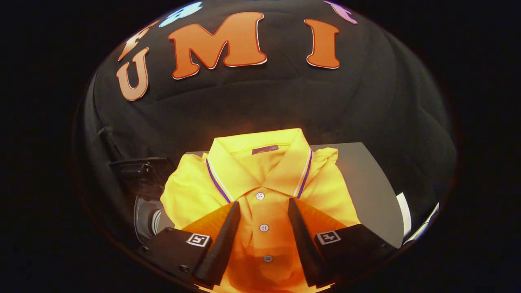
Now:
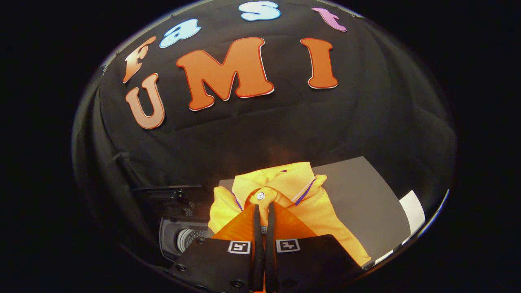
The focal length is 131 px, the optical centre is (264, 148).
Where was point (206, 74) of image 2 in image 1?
[195, 43]
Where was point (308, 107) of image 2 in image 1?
[303, 83]
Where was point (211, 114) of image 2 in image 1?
[194, 82]
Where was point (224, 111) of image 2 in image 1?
[209, 80]
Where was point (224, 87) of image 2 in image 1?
[211, 55]
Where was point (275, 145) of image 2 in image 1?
[261, 121]
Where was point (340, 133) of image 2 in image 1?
[335, 118]
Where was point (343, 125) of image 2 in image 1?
[340, 110]
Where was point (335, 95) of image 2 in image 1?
[335, 76]
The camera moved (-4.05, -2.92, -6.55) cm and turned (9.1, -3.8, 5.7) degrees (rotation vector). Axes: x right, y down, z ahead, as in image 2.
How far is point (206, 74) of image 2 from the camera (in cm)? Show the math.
In image 1: (195, 43)
Lens distortion: too large to triangulate
Estimated depth ≈ 42.5 cm
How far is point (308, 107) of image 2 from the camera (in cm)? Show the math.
In image 1: (303, 83)
Lens distortion: too large to triangulate
Estimated depth ≈ 58.0 cm
